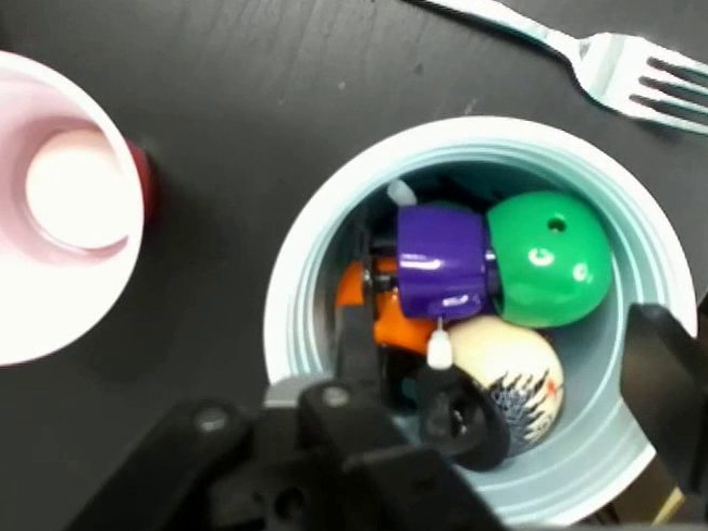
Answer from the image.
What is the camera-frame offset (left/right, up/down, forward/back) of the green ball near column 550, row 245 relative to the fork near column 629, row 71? 53 millimeters to the left; 65 millimeters down; 101 millimeters back
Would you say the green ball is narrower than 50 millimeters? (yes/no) yes
